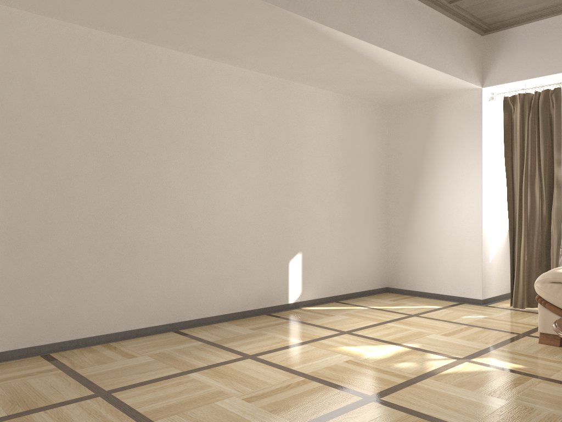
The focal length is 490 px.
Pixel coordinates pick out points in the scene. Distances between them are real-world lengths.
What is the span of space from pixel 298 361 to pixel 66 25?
2.81 metres

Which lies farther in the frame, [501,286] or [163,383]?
[501,286]

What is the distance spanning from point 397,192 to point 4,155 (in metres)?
4.24

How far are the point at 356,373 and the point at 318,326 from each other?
1.24m

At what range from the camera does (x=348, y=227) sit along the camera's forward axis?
553cm

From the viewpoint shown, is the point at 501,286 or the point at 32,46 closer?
the point at 32,46

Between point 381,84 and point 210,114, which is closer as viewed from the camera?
point 210,114

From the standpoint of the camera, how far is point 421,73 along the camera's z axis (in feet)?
15.3

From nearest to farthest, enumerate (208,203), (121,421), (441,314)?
(121,421), (208,203), (441,314)

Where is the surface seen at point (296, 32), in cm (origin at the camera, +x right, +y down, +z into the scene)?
(12, -132, 361)

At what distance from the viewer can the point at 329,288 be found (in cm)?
530

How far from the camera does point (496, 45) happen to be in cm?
505

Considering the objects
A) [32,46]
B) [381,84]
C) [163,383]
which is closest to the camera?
[163,383]

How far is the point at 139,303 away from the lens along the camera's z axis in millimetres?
3795

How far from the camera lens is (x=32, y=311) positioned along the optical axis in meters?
3.27

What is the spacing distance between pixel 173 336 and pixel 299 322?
1.13m

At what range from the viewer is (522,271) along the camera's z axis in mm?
4906

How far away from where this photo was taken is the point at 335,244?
5.37 metres

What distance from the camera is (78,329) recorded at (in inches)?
137

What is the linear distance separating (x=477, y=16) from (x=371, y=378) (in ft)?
12.3

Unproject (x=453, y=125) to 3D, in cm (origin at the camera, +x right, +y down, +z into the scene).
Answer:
(192, -95, 540)

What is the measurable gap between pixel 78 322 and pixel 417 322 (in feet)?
9.21

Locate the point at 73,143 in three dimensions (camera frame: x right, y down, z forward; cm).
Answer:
(-147, -48, 346)
